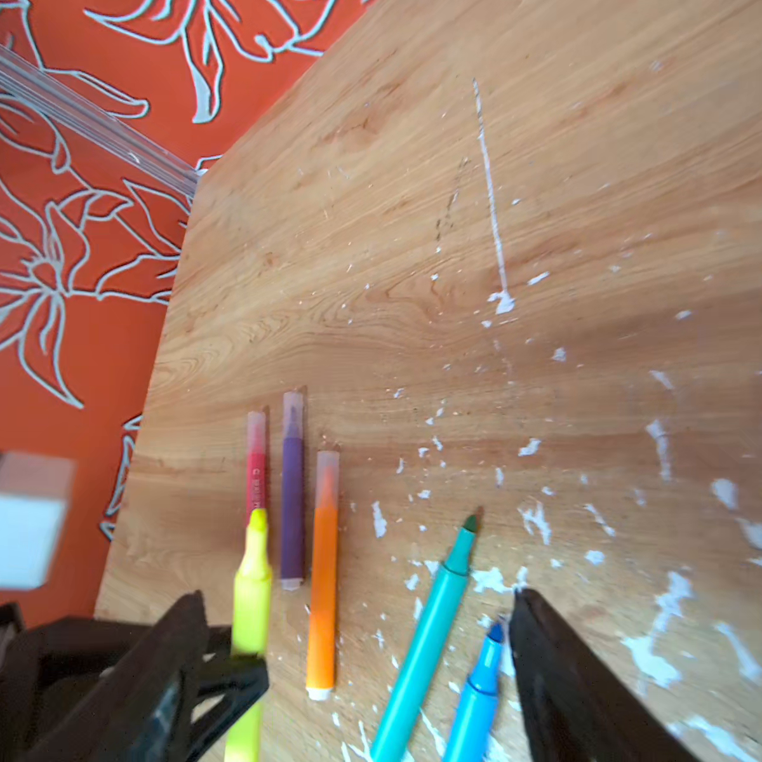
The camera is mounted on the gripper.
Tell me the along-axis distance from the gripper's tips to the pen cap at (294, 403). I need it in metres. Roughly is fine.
0.24 metres.
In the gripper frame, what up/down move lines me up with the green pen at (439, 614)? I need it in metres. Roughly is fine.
0.10 metres down.
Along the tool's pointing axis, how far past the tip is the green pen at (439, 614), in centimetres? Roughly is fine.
7 centimetres.
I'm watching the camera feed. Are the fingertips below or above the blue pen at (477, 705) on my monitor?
Above.
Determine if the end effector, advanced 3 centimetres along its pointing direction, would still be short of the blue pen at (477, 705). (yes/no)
Yes.
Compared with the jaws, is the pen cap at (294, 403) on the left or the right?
Left.
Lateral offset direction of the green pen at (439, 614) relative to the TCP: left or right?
Right.
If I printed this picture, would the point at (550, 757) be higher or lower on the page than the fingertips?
Lower.
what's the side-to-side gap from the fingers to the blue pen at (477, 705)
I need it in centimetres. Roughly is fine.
5 centimetres right.
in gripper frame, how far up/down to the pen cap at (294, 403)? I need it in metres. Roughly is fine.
0.09 metres down.
